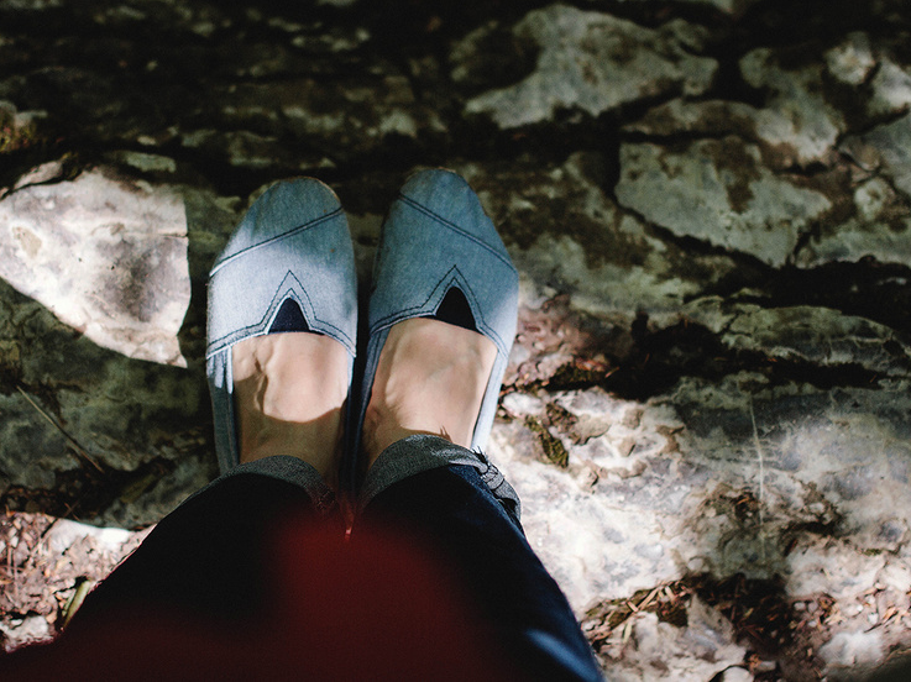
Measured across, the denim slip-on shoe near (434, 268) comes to 4 in.
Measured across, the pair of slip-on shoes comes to 7 in.
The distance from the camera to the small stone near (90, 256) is 16 in.
